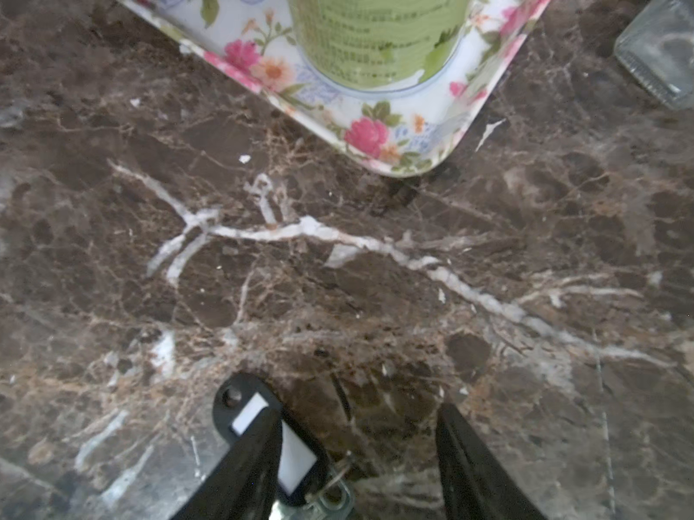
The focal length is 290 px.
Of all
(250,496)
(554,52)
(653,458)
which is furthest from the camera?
(554,52)

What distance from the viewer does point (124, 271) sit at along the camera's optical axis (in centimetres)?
11.8

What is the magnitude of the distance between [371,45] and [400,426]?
12.4 cm

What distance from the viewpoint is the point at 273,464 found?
3.79 inches

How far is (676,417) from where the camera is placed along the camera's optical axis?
0.326ft

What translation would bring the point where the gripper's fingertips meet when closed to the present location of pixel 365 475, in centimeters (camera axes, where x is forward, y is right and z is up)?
(0.8, 0.4, -2.1)

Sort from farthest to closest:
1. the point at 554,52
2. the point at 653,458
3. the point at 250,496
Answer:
1. the point at 554,52
2. the point at 653,458
3. the point at 250,496

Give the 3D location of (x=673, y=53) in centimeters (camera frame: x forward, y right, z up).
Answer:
(10.4, 12.4, 7.3)

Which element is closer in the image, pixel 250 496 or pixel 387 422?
pixel 250 496

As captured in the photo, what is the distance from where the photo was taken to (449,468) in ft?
0.268

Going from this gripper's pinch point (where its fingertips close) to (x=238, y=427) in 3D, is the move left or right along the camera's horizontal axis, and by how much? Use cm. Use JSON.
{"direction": "left", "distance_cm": 4.1}

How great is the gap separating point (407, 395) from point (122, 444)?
10.5 cm

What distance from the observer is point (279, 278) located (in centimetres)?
11.4

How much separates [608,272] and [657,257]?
20mm

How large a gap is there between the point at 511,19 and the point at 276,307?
0.488 feet

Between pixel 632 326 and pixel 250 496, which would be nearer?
pixel 250 496

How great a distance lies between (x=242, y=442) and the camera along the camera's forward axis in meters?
0.076

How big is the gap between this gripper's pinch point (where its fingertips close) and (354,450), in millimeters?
17

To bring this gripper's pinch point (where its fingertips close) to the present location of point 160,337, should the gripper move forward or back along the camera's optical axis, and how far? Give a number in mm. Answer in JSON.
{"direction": "forward", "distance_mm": 19}

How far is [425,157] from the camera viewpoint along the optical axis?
10.4 cm

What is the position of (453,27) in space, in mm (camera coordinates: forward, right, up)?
(99, 37, 76)

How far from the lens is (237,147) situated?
123 millimetres

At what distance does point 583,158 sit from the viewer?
4.51 inches

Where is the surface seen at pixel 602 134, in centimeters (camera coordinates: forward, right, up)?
(11.6, 10.6, 4.9)

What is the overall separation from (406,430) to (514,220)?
0.280 feet

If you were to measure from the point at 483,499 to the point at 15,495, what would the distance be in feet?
0.515

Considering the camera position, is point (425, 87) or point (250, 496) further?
point (425, 87)
